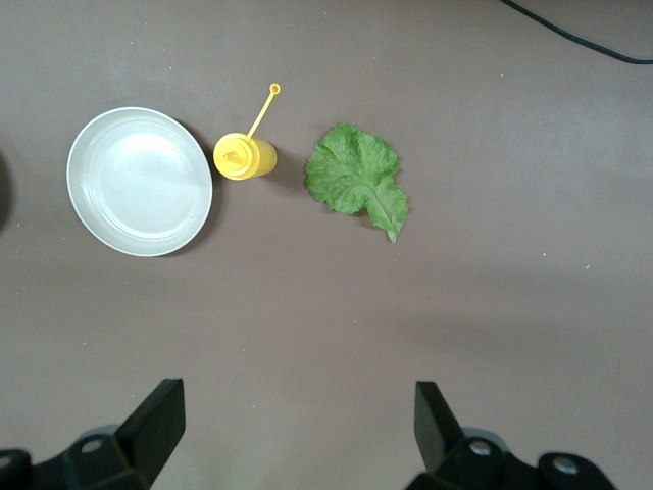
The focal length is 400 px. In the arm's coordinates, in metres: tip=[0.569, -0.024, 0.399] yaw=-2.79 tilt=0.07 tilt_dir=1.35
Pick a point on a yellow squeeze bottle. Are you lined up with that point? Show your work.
Yellow squeeze bottle: pixel (243, 157)
Where the gripper would land: (329, 239)
Offset right in the picture ~ -0.080 m
Offset up in the picture ~ 0.106 m
Picture right, in the arm's axes = (cos(yaw), sin(yaw)) = (cos(-2.79), sin(-2.79)) = (-0.939, -0.344)
Picture up, in the arm's axes = (-sin(yaw), cos(yaw)) = (0.344, -0.939)
Move = offset right * picture right + offset up * picture up = -0.080 * (-0.939, -0.344) + 0.106 * (0.344, -0.939) = (0.112, -0.072) m
Target = tip + move = (0.569, -0.024) + (0.112, -0.072) = (0.681, -0.096) m
Length of the move = sqrt(0.112**2 + (-0.072)**2) = 0.133 m
Lined up (within 0.02 m)? 0.133 >= 0.02, so no
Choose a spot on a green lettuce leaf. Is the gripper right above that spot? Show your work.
Green lettuce leaf: pixel (352, 165)
Where the gripper would land: (329, 239)
Offset right in the picture ~ 0.031 m
Offset up in the picture ~ 0.102 m
Picture right, in the arm's axes = (cos(yaw), sin(yaw)) = (cos(-2.79), sin(-2.79)) = (-0.939, -0.344)
Picture up, in the arm's axes = (-sin(yaw), cos(yaw)) = (0.344, -0.939)
Move = offset right * picture right + offset up * picture up = 0.031 * (-0.939, -0.344) + 0.102 * (0.344, -0.939) = (0.006, -0.106) m
Target = tip + move = (0.569, -0.024) + (0.006, -0.106) = (0.575, -0.130) m
Length of the move = sqrt(0.006**2 + (-0.106)**2) = 0.106 m
Lined up (within 0.02 m)? 0.106 >= 0.02, so no
